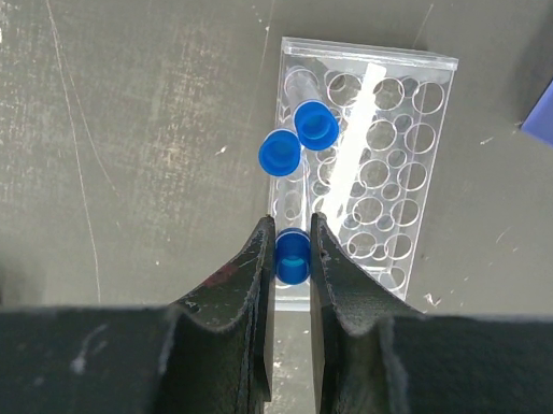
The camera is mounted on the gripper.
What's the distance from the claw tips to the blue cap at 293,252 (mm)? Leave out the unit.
20
